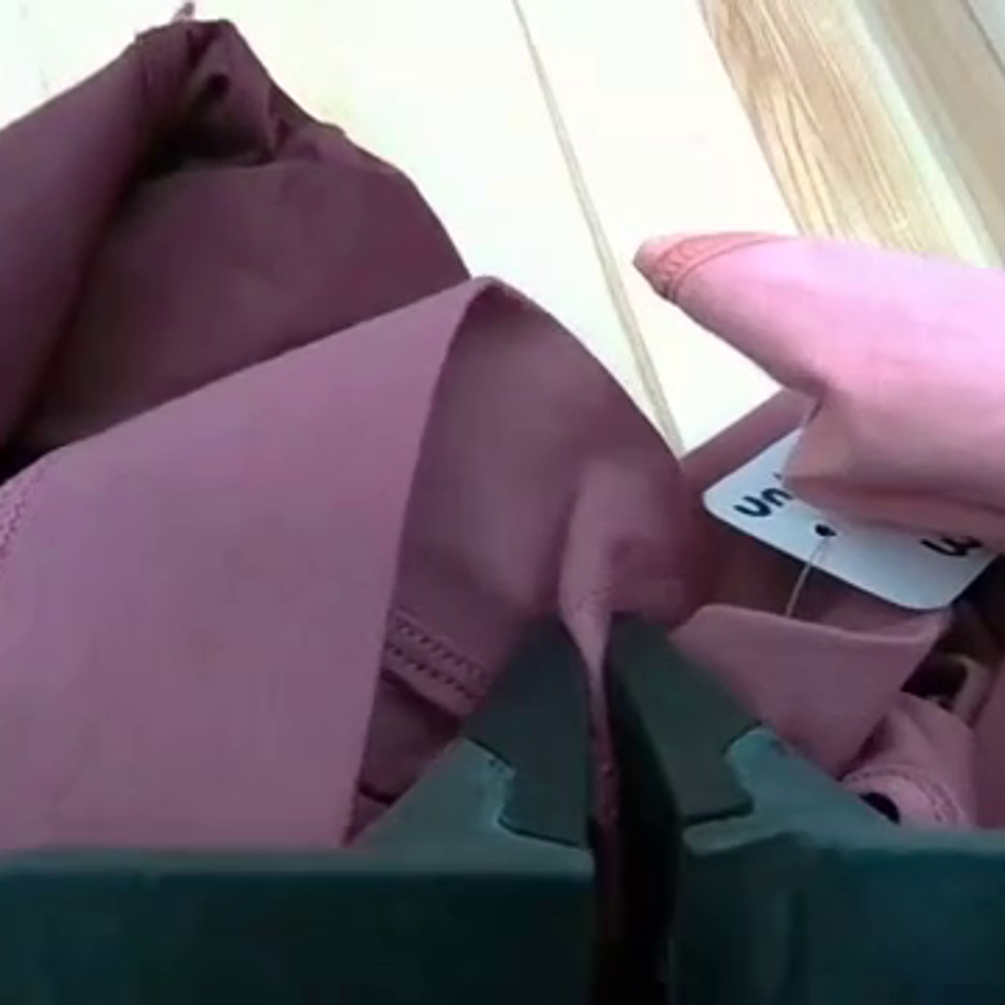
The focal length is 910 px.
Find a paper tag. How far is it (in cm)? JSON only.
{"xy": [914, 568], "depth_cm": 11.0}
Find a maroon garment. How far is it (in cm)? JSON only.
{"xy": [168, 233], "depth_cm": 13.3}
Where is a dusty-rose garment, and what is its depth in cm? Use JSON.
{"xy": [113, 515], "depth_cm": 8.8}
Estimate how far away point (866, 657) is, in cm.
10.4
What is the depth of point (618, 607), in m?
0.11
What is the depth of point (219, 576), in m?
0.09
